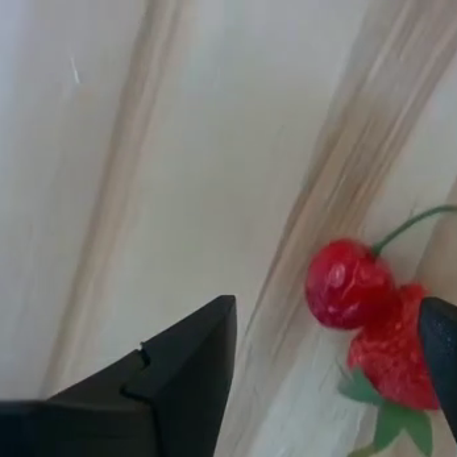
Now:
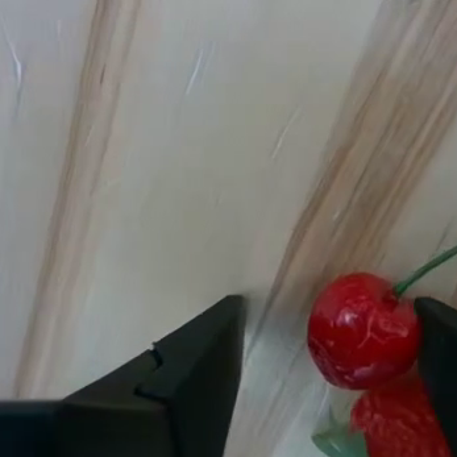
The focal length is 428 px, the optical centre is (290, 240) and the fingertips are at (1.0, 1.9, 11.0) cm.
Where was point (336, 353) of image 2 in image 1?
[327, 301]
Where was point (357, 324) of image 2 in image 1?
[344, 272]
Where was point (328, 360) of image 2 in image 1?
[321, 307]
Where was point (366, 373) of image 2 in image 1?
[352, 311]
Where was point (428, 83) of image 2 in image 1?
[396, 92]
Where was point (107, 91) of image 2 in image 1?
[145, 99]
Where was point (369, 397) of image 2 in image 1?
[360, 335]
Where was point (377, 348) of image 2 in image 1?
[359, 290]
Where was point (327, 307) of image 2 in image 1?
[320, 262]
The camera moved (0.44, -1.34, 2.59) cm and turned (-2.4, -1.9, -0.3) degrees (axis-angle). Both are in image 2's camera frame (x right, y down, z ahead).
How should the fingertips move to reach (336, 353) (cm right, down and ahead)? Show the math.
In image 1: (327, 301)
Lens distortion: small
Corrected for the turn = (327, 301) rotated by (2.4, 1.9, 0.3) degrees = (341, 283)
Disparity in y = 283 - 353 = -70 px
Pixels from centre = 283 - 240 = 43 px
Depth = (focal length × move down - pixels from centre × move ahead) / disparity = (428 × (-1.34) - 43 × 2.59) / (-70) = (-573.52 - 111.37) / (-70) = -684.89 / (-70) = 9.8 cm
Right of the camera = (x - centre x) × depth / focal length = (336 - 290) × 9.8 / 428 = 1.1 cm
Down from the camera = (y - centre y) × depth / focal length = (353 - 240) × 9.8 / 428 = 2.6 cm
From the fingertips = (right, down, depth) - fingertips = (1.1, 2.6, 9.8) - (1.0, 1.9, 11.0) = (0.1, 0.7, -1.2) cm
Would the fingertips close on that exact spot? yes
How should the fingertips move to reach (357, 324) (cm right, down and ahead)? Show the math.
In image 1: (344, 272)
Lens distortion: small
Corrected for the turn = (344, 272) rotated by (2.4, 1.9, 0.3) degrees = (358, 254)
Disparity in y = 254 - 324 = -70 px
Pixels from centre = 254 - 240 = 14 px
Depth = (focal length × move down - pixels from centre × move ahead) / disparity = (428 × (-1.34) - 14 × 2.59) / (-70) = (-573.52 - 36.26) / (-70) = -609.78 / (-70) = 8.7 cm
Right of the camera = (x - centre x) × depth / focal length = (357 - 290) × 8.7 / 428 = 1.4 cm
Down from the camera = (y - centre y) × depth / focal length = (324 - 240) × 8.7 / 428 = 1.7 cm
From the fingertips = (right, down, depth) - fingertips = (1.4, 1.7, 8.7) - (1.0, 1.9, 11.0) = (0.4, -0.2, -2.3) cm
Would the fingertips close on that exact spot? yes
